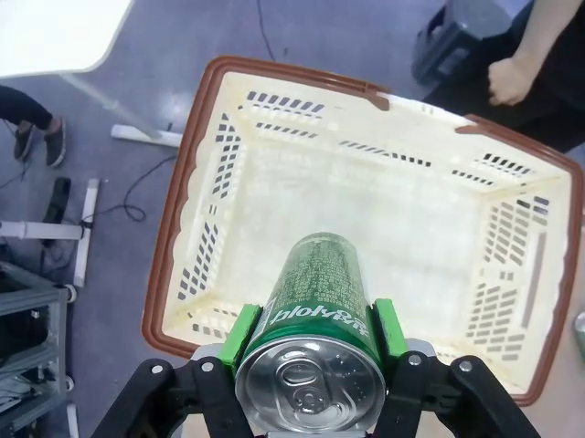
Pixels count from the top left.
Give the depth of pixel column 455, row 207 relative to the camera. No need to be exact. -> 44 cm.
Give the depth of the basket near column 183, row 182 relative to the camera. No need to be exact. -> 25 cm.
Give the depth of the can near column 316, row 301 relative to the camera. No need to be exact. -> 12 cm.
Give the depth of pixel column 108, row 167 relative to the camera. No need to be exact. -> 136 cm.
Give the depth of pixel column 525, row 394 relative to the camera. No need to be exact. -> 23 cm.
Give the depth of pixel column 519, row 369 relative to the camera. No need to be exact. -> 27 cm.
